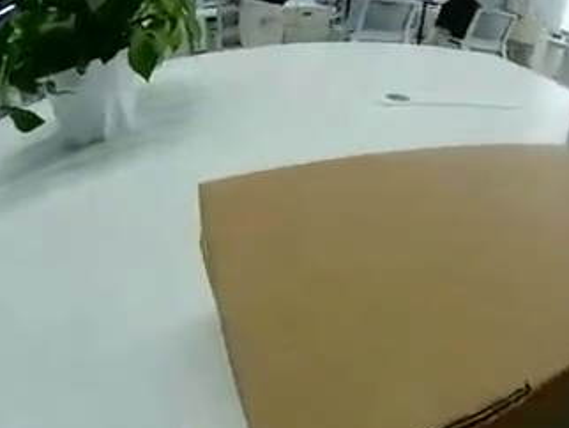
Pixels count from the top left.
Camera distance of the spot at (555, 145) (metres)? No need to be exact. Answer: 0.21 metres
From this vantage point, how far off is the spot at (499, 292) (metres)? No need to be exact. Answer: 0.11 metres
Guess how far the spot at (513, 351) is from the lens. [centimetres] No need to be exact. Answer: 9 centimetres
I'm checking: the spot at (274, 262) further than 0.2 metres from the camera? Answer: no
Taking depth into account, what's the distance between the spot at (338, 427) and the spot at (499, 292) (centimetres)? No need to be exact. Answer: 7 centimetres
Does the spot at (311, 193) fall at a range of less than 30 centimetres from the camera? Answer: yes
